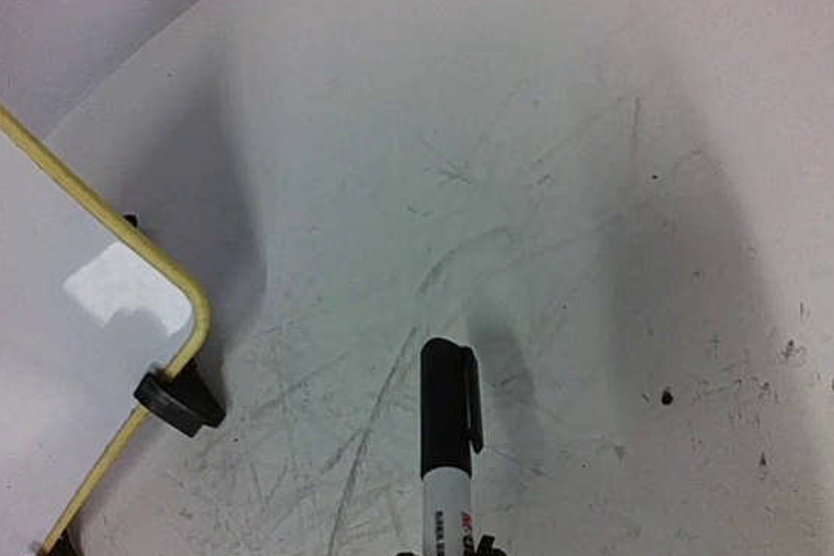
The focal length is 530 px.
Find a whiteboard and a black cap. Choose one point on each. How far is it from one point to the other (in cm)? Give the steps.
Whiteboard: at (80, 307), depth: about 17.2 cm
Black cap: at (449, 368), depth: about 12.8 cm
Gap across the image: about 14.5 cm
Depth gap = 17.2 - 12.8 = 4.4 cm
Total distance = sqrt(gap across the image^2 + depth gap^2) = sqrt(14.5^2 + 4.4^2) = 15.2 cm
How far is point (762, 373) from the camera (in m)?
0.134
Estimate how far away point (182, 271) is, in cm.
18.0
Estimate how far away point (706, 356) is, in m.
0.142
